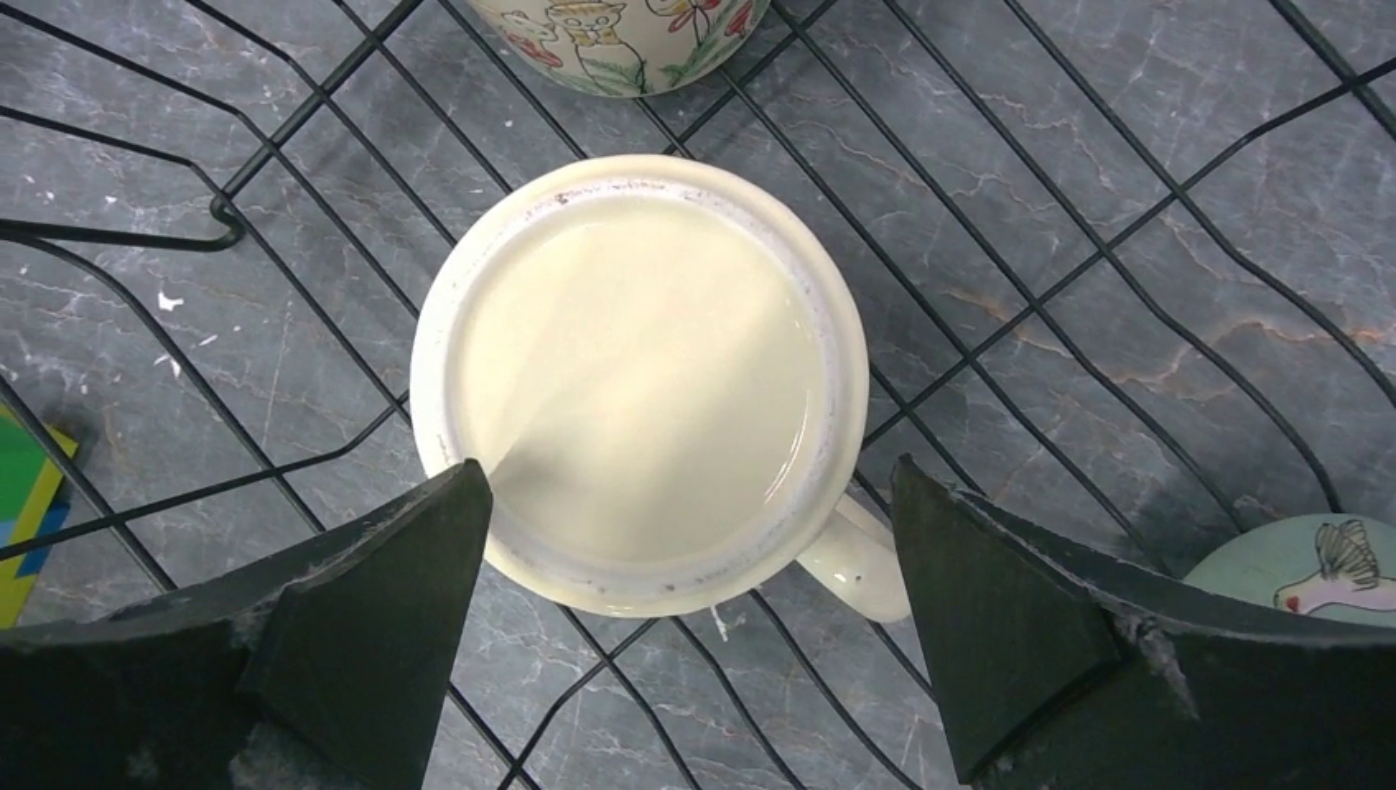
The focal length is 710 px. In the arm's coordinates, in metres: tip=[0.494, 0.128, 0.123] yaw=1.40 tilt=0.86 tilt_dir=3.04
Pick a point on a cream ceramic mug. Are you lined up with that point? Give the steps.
Cream ceramic mug: at (642, 349)
Where the gripper would land if lowered vertically: (688, 474)
Gap right in the image ≈ -0.011 m
Gap up in the image ≈ 0.027 m
Image right, in the arm's axes = (cos(yaw), sin(yaw)) = (cos(1.40), sin(1.40)) = (0.170, 0.985)
Image up, in the arm's axes = (-sin(yaw), cos(yaw)) = (-0.985, 0.170)
Move = gap right × image right + gap up × image up = -0.011 × (0.170, 0.985) + 0.027 × (-0.985, 0.170) = (-0.028, -0.006) m
Target = tip + move = (0.494, 0.128) + (-0.028, -0.006) = (0.466, 0.122) m
Length of the move = √((-0.028)² + (-0.006)²) = 0.029 m
Lined up (within 0.02 m)? 0.029 ≥ 0.02, so no
